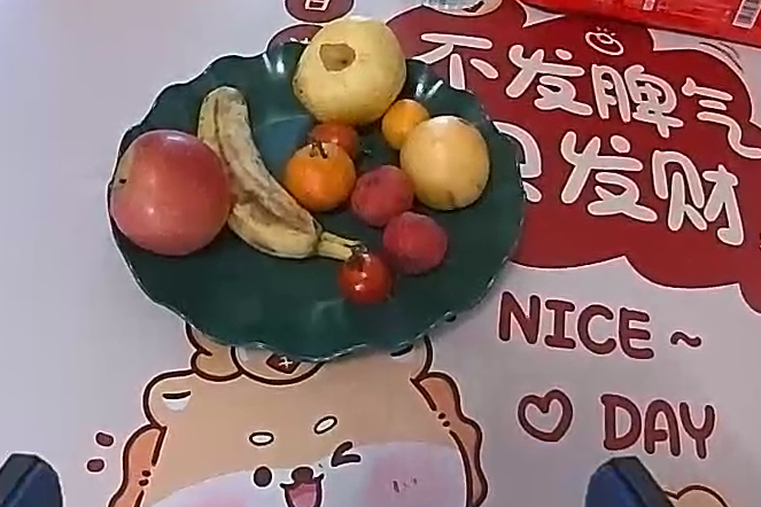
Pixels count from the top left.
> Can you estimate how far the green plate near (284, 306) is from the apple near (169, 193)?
Roughly 86mm.
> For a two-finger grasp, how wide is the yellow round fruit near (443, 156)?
Roughly 48mm.
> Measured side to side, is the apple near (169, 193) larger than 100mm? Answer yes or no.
No.
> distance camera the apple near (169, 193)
Roughly 347mm.
